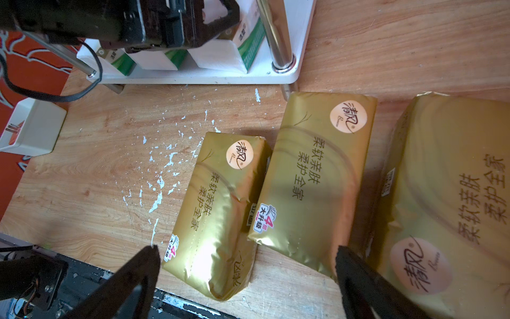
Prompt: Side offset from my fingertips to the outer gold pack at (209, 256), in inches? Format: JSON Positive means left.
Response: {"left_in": 1.5}

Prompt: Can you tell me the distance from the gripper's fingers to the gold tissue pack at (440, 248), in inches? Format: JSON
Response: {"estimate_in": 5.0}

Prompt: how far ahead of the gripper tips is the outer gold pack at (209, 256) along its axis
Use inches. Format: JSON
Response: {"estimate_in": 2.0}

